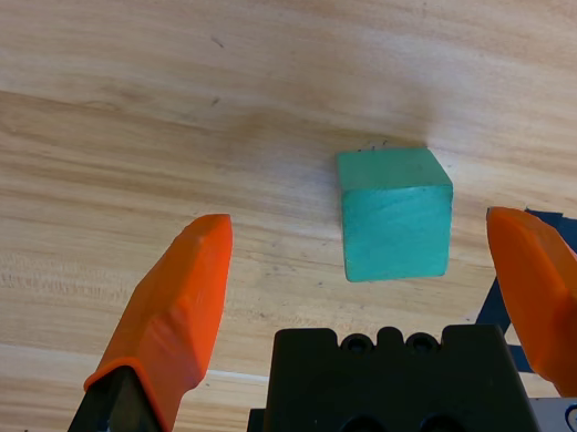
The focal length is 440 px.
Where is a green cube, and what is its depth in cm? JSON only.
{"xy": [397, 191], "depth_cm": 15.6}
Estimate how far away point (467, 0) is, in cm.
16.6
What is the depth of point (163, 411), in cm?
8.8
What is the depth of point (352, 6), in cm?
16.5
